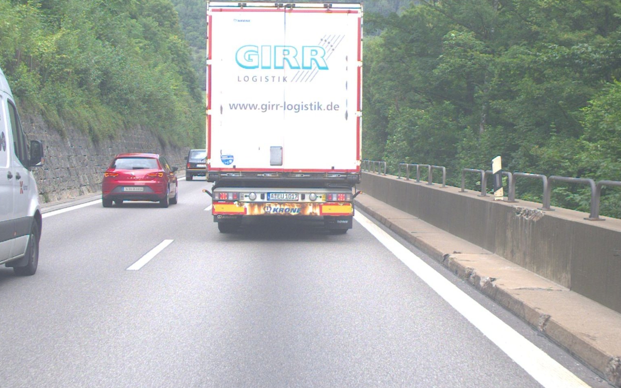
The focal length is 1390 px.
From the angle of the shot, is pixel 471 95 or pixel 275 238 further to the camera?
pixel 471 95

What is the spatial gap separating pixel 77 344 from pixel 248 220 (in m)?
13.8

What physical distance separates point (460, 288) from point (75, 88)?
30041 millimetres

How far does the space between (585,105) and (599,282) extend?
31704 mm

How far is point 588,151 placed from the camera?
40833mm

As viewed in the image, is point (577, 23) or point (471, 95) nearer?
point (577, 23)

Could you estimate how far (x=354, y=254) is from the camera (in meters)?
20.5

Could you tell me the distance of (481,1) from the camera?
6174 centimetres

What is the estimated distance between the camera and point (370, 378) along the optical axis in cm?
942

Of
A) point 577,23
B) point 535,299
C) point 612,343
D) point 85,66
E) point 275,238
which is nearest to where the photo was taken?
point 612,343

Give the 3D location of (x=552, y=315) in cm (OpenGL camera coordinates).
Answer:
(204, -102, -1182)

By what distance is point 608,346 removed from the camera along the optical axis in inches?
392

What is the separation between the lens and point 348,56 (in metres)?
22.0

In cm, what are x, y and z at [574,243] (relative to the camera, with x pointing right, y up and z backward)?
(273, -50, -1444)

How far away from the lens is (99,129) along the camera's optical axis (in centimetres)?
4925

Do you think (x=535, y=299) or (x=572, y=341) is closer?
(x=572, y=341)

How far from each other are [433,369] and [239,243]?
42.0ft

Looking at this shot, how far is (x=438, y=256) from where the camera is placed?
20.6 metres

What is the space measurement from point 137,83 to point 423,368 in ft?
174

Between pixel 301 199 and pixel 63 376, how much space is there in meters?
13.4

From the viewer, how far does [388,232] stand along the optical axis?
2596 cm

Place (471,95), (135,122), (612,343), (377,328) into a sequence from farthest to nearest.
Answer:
1. (471,95)
2. (135,122)
3. (377,328)
4. (612,343)

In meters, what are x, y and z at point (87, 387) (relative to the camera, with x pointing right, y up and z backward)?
(-1.42, -1.23, -8.89)
